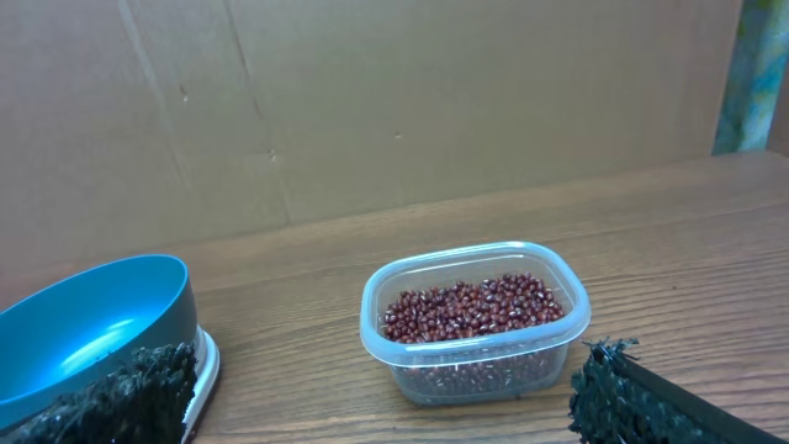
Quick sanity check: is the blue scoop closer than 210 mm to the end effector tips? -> no
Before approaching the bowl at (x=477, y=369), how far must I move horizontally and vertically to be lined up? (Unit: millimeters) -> right: 57 and down: 129
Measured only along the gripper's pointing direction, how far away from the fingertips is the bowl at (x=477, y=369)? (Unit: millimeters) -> 129
